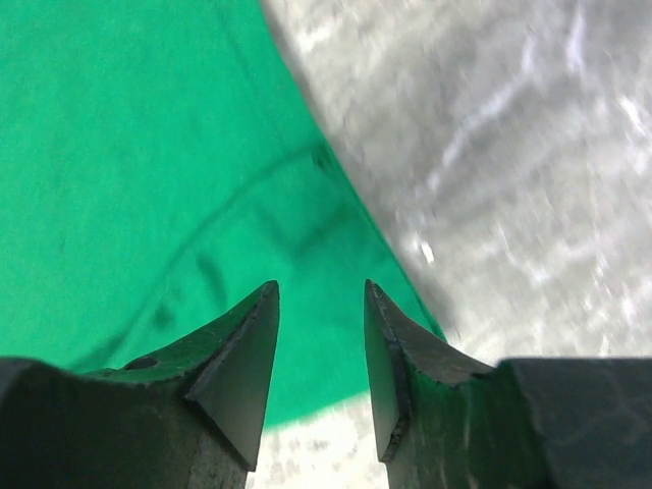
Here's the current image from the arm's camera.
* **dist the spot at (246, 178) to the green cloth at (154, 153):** 0.038 m
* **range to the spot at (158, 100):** 0.150 m
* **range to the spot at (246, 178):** 0.162 m
